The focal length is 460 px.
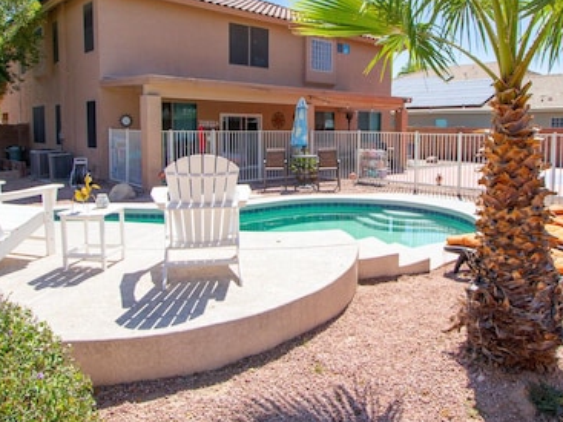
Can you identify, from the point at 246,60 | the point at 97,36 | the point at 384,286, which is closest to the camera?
the point at 384,286

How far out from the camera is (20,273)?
5.50 metres

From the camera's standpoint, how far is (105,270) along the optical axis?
221 inches

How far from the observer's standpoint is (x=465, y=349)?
12.7 ft

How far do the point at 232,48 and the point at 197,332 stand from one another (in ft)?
49.7

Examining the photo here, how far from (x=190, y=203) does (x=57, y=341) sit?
9.82 feet

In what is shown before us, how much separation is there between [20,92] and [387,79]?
57.6 feet

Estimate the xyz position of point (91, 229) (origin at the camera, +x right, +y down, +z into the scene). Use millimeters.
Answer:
(-3196, 274, 8161)

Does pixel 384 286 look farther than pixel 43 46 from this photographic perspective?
No

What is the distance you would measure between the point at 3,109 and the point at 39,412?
27768 millimetres

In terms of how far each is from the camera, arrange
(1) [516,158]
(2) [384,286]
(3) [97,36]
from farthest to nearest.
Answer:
(3) [97,36] → (2) [384,286] → (1) [516,158]

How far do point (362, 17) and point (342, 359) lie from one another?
2984 mm

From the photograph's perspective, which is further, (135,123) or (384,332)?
(135,123)

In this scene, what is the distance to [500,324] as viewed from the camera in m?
3.45

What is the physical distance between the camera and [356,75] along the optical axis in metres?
21.5

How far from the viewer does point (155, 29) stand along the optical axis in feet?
50.2

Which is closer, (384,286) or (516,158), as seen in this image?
(516,158)

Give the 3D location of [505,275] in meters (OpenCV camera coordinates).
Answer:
(1.64, 0.46, 3.34)

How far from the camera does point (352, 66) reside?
21.2m

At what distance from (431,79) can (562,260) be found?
1419 inches

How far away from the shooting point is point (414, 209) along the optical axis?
11090 mm

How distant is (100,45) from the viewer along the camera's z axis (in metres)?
14.4

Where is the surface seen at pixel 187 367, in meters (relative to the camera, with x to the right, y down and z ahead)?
(-0.72, 1.21, 3.85)
